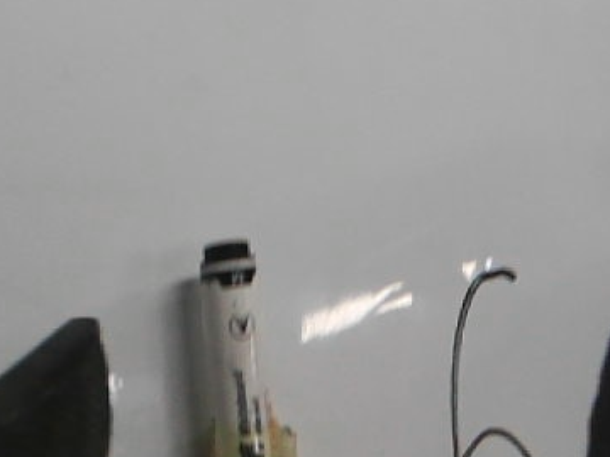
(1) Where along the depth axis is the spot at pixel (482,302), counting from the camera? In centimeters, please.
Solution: 30.6 cm
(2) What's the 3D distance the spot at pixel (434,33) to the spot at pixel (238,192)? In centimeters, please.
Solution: 10.8 cm
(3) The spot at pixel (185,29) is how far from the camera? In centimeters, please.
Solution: 25.5 cm
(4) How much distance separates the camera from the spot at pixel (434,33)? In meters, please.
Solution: 0.311 m
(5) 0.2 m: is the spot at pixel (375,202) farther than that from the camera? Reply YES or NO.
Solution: YES
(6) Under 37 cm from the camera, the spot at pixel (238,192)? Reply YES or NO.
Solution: YES
